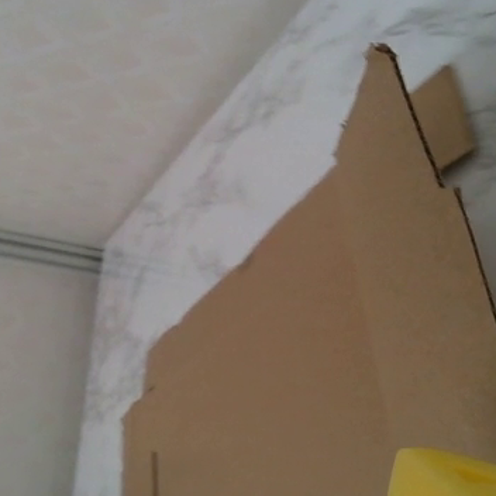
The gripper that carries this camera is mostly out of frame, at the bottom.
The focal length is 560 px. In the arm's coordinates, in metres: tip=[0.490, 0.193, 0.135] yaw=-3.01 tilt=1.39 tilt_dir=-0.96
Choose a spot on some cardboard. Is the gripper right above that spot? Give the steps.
Cardboard: at (326, 412)
Where the gripper would land: right of the picture
Error right in the picture ≈ -0.110 m
Error up in the picture ≈ 0.066 m
Picture right, in the arm's axes = (cos(yaw), sin(yaw)) = (cos(-3.01), sin(-3.01)) = (-0.991, -0.131)
Picture up, in the arm's axes = (-sin(yaw), cos(yaw)) = (0.131, -0.991)
Move = error right * picture right + error up * picture up = -0.110 * (-0.991, -0.131) + 0.066 * (0.131, -0.991) = (0.118, -0.051) m
Goal = tip + move = (0.490, 0.193) + (0.118, -0.051) = (0.608, 0.142) m
Distance to move = sqrt(0.118^2 + (-0.051)^2) = 0.129 m
Lined up (within 0.02 m)? 0.129 >= 0.02, so no
